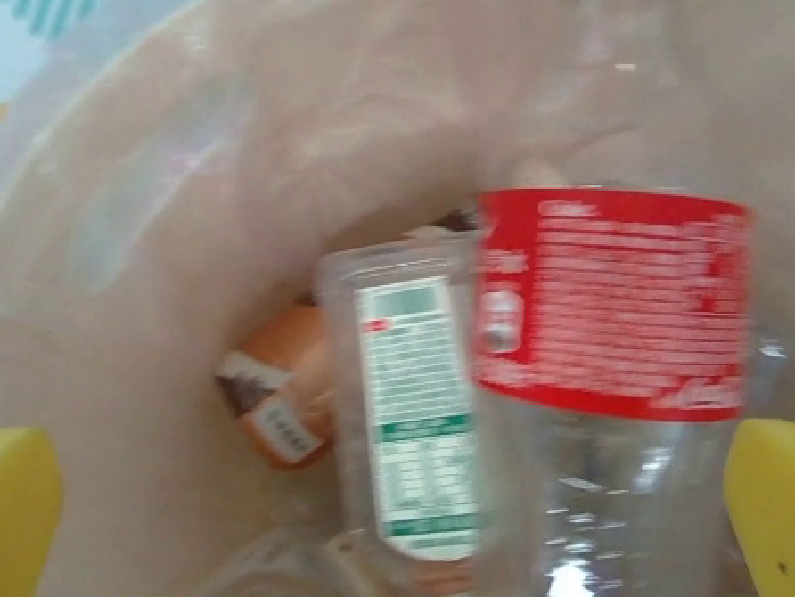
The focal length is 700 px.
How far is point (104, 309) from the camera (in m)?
0.223
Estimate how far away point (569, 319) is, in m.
0.145
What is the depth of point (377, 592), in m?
0.201
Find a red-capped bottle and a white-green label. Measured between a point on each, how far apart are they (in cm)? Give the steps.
Red-capped bottle: at (610, 346), depth ~ 14.1 cm
White-green label: at (419, 425), depth ~ 19.8 cm
Gap across the image ~ 4.9 cm
Depth gap = 19.8 - 14.1 = 5.7 cm
Distance = sqrt(gap across the image**2 + depth gap**2) = sqrt(4.9**2 + 5.7**2) = 7.5 cm
